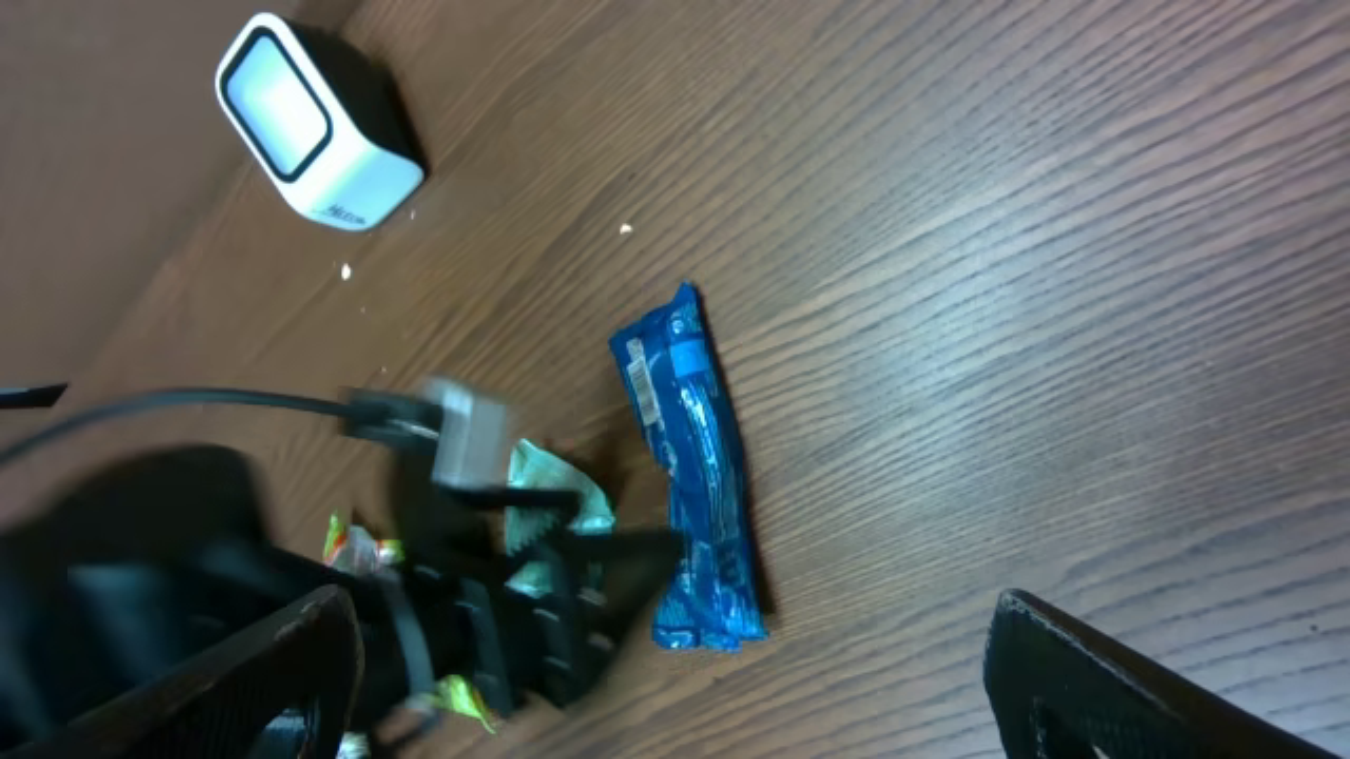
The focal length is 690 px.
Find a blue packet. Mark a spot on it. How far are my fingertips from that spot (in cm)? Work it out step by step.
Where the fingertips would meet: at (667, 627), depth ~ 9.5 cm
Blue packet: at (659, 346), depth ~ 37.3 cm
Forward = object depth - fingertip depth = 37.3 - 9.5 = 27.8 cm
Right of the fingertips ~ -0.5 cm
Down from the fingertips ~ -5.1 cm
Straight-line distance = sqrt(forward**2 + right**2 + down**2) = sqrt(27.8**2 + (-0.5)**2 + (-5.1)**2) = 28.3 cm
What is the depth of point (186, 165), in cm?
62.4
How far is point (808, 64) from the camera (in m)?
0.35
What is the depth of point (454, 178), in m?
0.48
